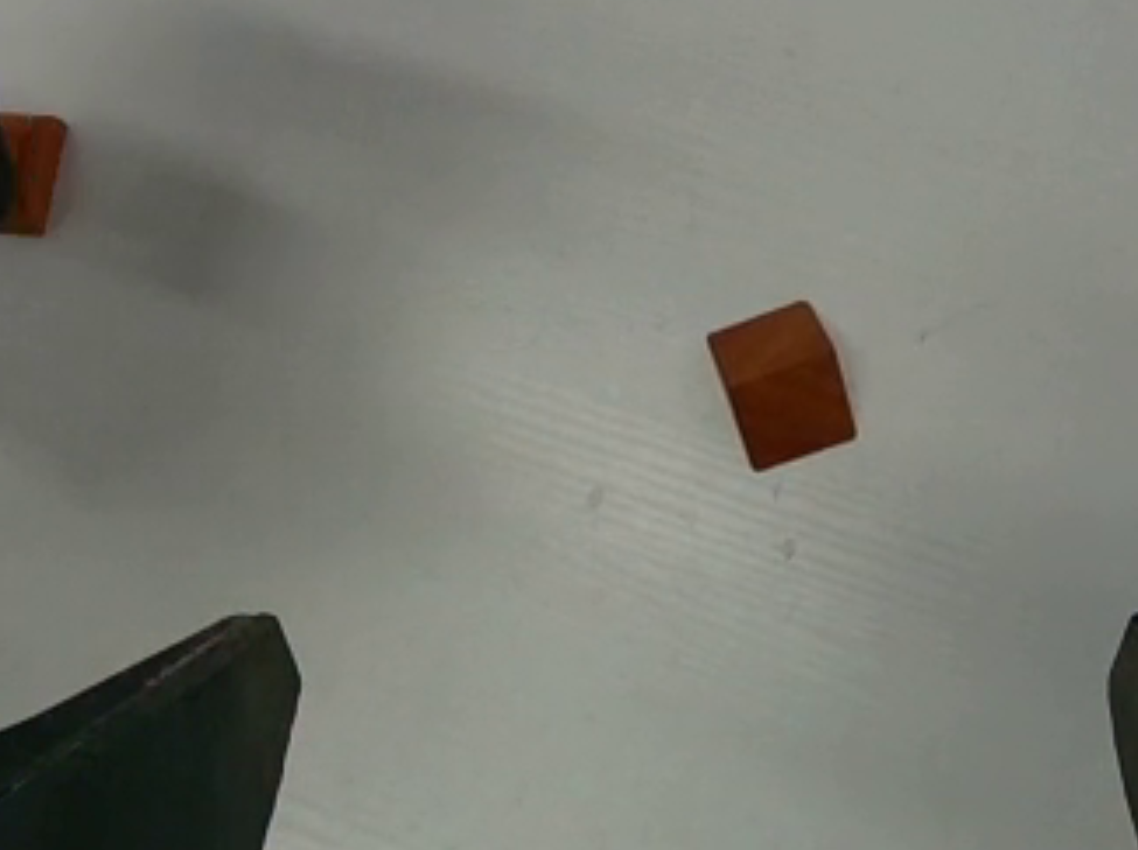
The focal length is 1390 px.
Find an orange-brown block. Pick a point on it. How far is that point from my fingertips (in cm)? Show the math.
Where the fingertips would meet: at (691, 649), depth ~ 14.9 cm
Orange-brown block: at (779, 365), depth ~ 35.2 cm
Ahead = object depth - fingertip depth = 35.2 - 14.9 = 20.3 cm
Right of the fingertips ~ 2.2 cm
Down from the fingertips ~ -4.4 cm
Distance = sqrt(ahead**2 + right**2 + down**2) = sqrt(20.3**2 + 2.2**2 + (-4.4)**2) = 20.9 cm
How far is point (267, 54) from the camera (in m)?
0.400
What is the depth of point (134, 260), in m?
0.389
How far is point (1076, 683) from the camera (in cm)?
34.8
